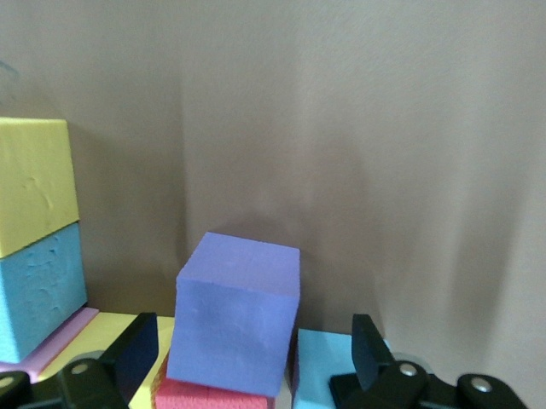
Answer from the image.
As seen in the frame, should the purple block near (235, 316) be carried up or down to reach the red block near (209, 396)?
A. down
B. up
Answer: A.
Assess: is the purple block near (235, 316) narrow enough for a finger spread of 4 in?
A. No
B. Yes
Answer: B.
